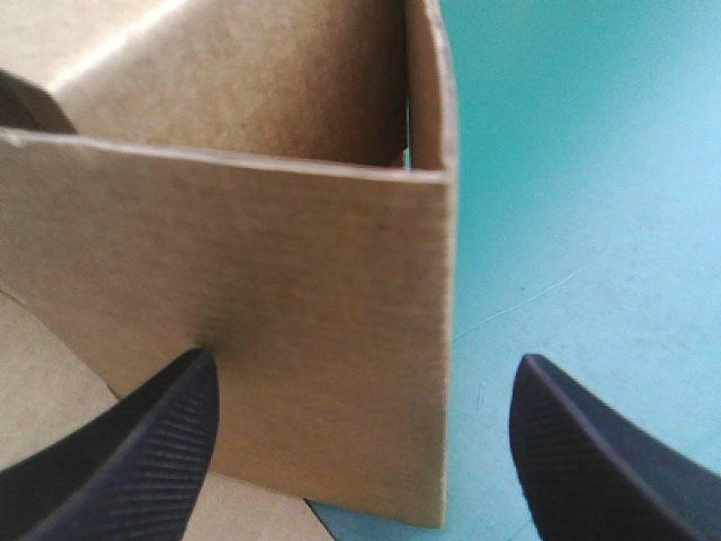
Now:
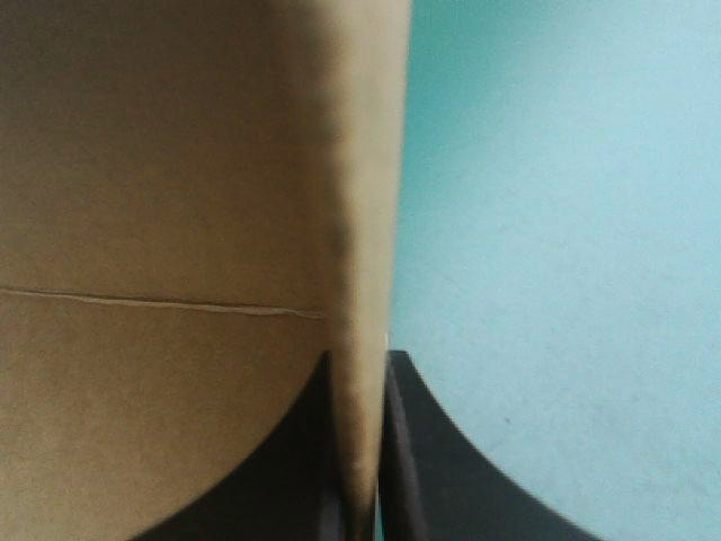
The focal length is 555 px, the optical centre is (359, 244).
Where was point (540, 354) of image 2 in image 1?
[543, 240]
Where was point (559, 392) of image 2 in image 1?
[556, 266]
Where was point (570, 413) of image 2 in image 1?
[564, 279]
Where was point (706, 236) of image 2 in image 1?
[689, 165]
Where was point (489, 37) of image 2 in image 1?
[523, 34]
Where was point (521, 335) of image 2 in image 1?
[529, 227]
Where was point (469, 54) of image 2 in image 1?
[506, 45]
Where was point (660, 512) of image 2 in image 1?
[633, 350]
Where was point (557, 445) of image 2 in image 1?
[551, 300]
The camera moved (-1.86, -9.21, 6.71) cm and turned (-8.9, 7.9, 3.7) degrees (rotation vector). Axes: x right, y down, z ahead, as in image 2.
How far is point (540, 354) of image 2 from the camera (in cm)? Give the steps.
In image 1: (543, 240)
Lens distortion: small
With the camera's turn undone = (543, 240) rotated by (8.9, -7.9, -3.7) degrees = (460, 145)
Shift in y = 145 - 354 = -209 px
Pixels from centre = 145 - 244 = -99 px
Depth = (focal length * move down - pixels from centre * move ahead) / shift = (555 * (-9.21) - (-99) * 6.71) / (-209) = (-5111.55 - (-664.29)) / (-209) = -4447.26 / (-209) = 21.3 cm
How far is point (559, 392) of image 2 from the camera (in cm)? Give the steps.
In image 1: (556, 266)
Lens distortion: small
With the camera's turn undone = (556, 266) rotated by (8.9, -7.9, -3.7) degrees = (473, 170)
Shift in y = 170 - 392 = -222 px
Pixels from centre = 170 - 244 = -74 px
Depth = (focal length * move down - pixels from centre * move ahead) / shift = (555 * (-9.21) - (-74) * 6.71) / (-222) = (-5111.55 - (-496.54)) / (-222) = -4615.01 / (-222) = 20.8 cm
